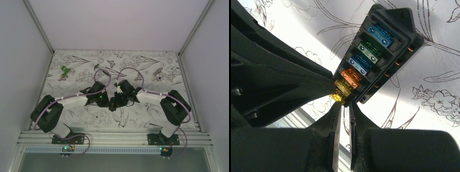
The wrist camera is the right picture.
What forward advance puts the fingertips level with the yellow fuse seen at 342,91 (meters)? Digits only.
0.006
